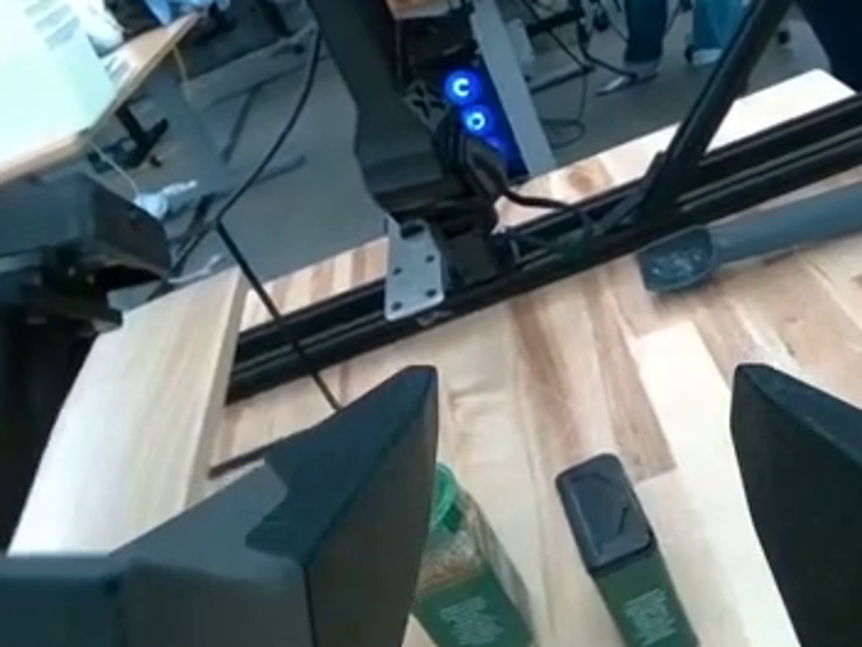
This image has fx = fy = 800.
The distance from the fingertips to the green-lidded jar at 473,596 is 28.0cm.
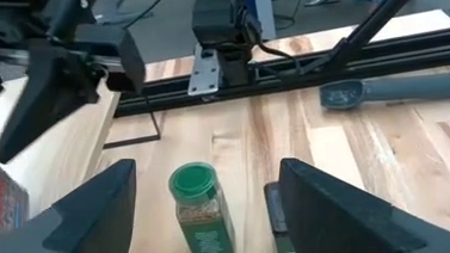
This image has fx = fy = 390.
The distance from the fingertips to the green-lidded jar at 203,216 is 25.2cm.
